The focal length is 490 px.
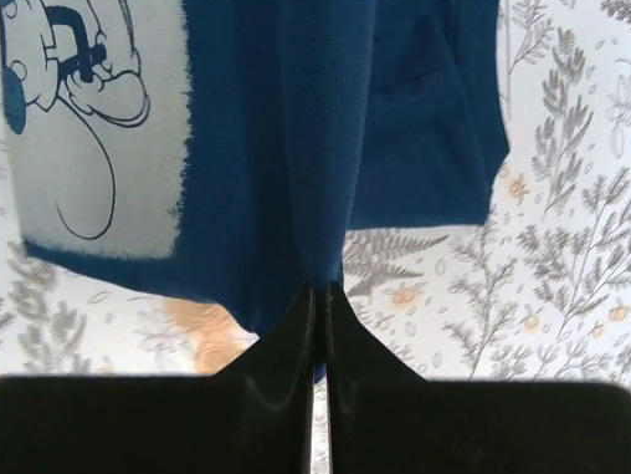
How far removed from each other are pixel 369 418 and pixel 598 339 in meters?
0.371

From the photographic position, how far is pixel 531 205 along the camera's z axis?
0.985 ft

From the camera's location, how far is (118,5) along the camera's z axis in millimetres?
192

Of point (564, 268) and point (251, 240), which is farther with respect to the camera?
point (564, 268)

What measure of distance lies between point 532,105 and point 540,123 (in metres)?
0.013

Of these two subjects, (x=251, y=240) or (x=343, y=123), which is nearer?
(x=343, y=123)

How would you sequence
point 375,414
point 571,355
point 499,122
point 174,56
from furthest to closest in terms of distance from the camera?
1. point 571,355
2. point 499,122
3. point 174,56
4. point 375,414

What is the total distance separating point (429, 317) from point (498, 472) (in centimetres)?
29.3

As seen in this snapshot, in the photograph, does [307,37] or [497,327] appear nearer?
[307,37]

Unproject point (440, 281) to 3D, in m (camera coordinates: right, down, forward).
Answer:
(0.079, 0.028, 0.307)

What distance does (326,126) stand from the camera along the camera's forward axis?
0.135m

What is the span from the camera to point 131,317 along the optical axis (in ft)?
0.927

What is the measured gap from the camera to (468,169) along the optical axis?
0.279m

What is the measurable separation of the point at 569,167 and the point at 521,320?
105 mm

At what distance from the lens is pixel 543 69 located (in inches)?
10.81

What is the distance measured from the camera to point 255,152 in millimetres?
199

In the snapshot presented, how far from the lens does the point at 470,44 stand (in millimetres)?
260

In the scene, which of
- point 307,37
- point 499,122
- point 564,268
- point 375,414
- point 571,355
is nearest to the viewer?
point 375,414

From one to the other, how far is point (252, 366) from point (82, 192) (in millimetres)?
187

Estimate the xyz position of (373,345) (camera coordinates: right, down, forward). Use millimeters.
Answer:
(11, 21, 95)

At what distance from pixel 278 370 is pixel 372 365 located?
1.6 cm

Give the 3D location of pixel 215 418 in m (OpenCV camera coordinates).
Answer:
(-0.007, 0.012, 0.033)

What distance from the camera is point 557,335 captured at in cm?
33.4
